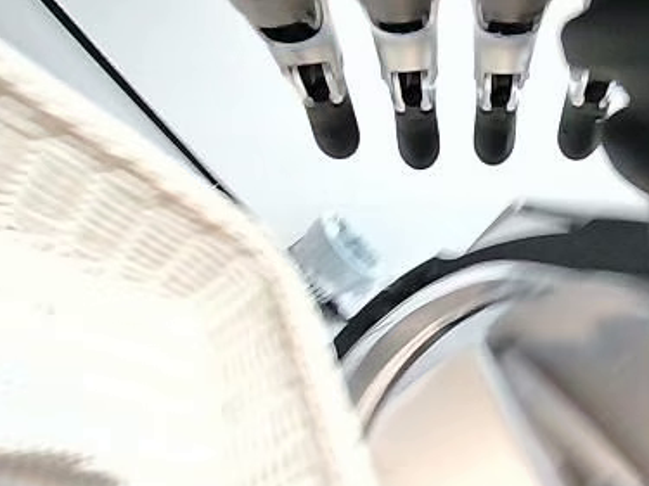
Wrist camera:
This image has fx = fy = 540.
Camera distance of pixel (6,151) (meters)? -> Roughly 0.273 meters from the viewpoint.
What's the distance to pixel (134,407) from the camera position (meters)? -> Roughly 0.243 meters.
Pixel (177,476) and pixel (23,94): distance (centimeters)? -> Approximately 17.6 centimeters.
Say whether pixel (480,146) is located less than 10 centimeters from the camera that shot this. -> no
